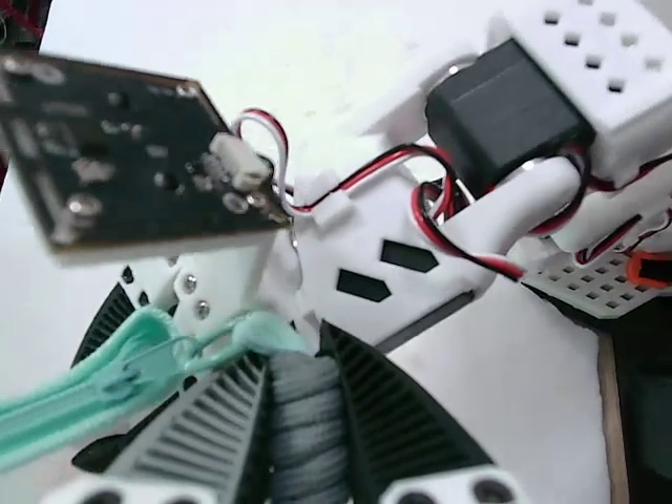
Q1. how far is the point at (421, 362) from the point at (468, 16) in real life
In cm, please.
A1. Best guess: 24.4 cm.

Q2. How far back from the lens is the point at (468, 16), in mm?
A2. It's roughly 339 mm from the lens.

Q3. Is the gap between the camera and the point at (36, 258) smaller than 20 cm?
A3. no

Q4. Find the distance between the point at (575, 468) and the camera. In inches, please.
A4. Close to 10.2 in.

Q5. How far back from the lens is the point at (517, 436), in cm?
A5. It's 27.3 cm away.

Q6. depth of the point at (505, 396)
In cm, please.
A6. That's 28.0 cm.

